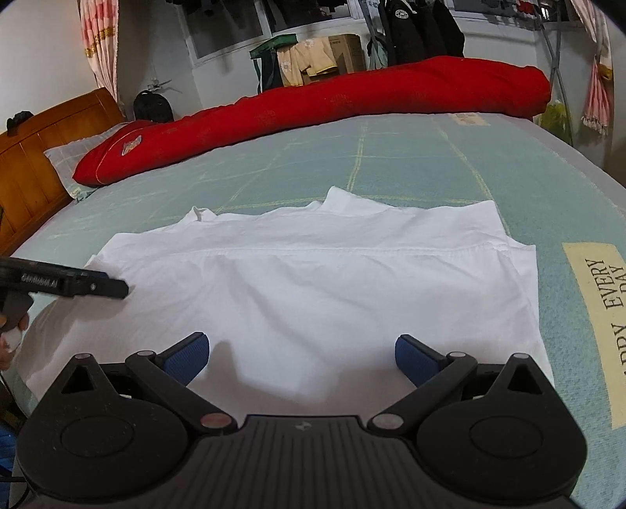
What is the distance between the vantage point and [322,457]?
0.05 metres

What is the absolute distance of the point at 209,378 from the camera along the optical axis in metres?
0.15

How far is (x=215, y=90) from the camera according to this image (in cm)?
216.3

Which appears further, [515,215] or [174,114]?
[174,114]

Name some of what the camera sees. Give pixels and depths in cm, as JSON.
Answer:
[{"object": "white shirt", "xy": [313, 282], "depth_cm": 18.5}, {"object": "bed", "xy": [411, 156], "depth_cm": 37.5}]

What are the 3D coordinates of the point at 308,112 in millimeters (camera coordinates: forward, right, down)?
(656, 12, -391)

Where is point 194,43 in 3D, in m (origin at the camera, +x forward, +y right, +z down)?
(1.899, -0.982, -2.028)

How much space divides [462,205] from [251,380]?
0.24m

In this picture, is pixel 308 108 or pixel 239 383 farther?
pixel 308 108

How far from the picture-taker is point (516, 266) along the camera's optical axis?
0.15m

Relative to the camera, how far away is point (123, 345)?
0.18 m

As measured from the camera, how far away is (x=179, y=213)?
1.302 ft

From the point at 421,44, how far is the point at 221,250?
1.44 m

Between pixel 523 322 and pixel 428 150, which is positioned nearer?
pixel 523 322

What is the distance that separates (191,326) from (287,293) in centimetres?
7.0

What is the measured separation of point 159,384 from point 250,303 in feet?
0.38

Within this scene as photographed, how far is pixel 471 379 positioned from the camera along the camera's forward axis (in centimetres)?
7.8

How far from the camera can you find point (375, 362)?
0.443ft
